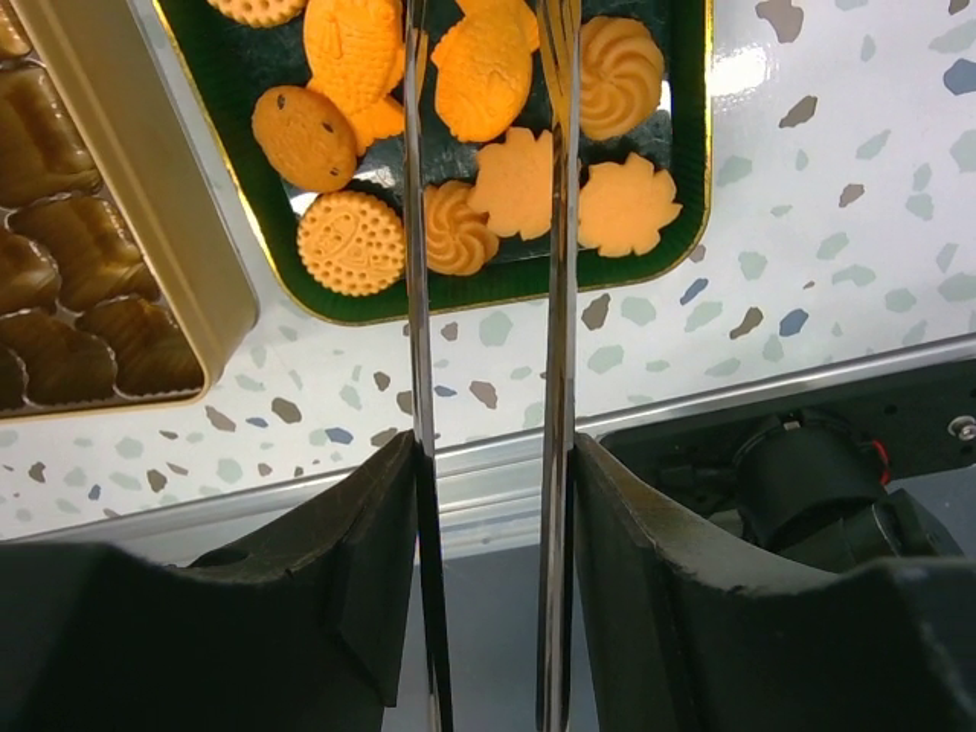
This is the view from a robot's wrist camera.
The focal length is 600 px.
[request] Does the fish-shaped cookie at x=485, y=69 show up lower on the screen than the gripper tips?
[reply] no
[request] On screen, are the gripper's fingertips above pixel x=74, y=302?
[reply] no
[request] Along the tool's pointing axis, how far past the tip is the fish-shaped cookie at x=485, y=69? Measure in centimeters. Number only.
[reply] 13
